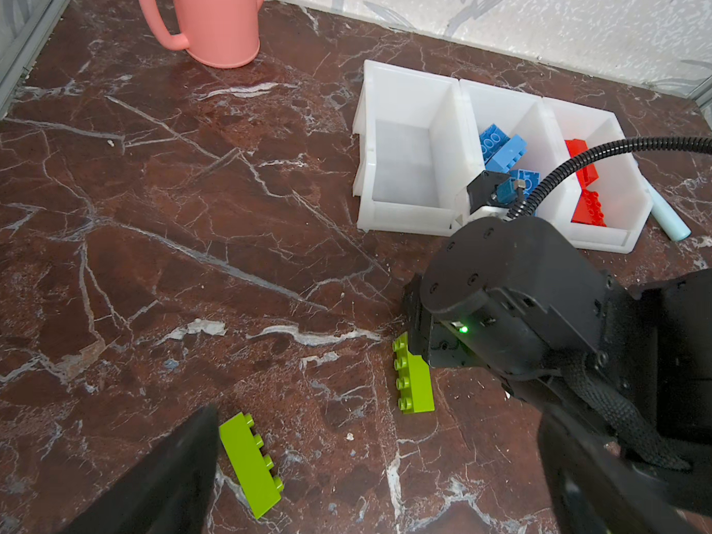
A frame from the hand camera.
Which direction, right or left in the image, do you nudge the blue studded plastic brick located at (495,139) to move it farther from the lime green lego located at (261,485)?
Right
If tape were laid horizontally from the left edge of the picture, which would it reach only using more tape, the blue studded plastic brick located at (495,139) or the lime green lego located at (261,485)?
The blue studded plastic brick
